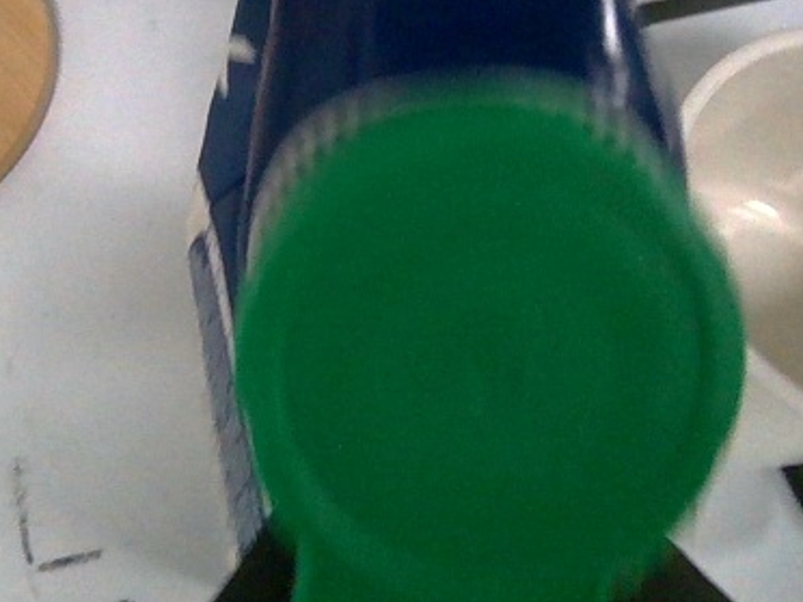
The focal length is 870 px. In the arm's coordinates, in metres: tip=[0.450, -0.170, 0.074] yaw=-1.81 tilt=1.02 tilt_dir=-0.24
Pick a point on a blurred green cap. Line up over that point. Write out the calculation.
Blurred green cap: at (488, 361)
Spot straight below the gripper: (414, 360)
Gap right in the picture ≈ 0.000 m
Gap up in the picture ≈ -0.013 m
Picture right, in the arm's axes = (cos(yaw), sin(yaw)) = (cos(-1.81), sin(-1.81)) = (-0.237, -0.972)
Picture up, in the arm's axes = (-sin(yaw), cos(yaw)) = (0.972, -0.237)
Move = gap right · picture right + gap up · picture up = 0.000 · (-0.237, -0.972) + (-0.013) · (0.972, -0.237) = (-0.013, 0.003) m
Target = tip + move = (0.450, -0.170) + (-0.013, 0.003) = (0.437, -0.167) m
Length of the move = √((-0.013)² + 0.003²) = 0.013 m
Lined up to begin with (within 0.02 m)? 0.013 < 0.02, so yes
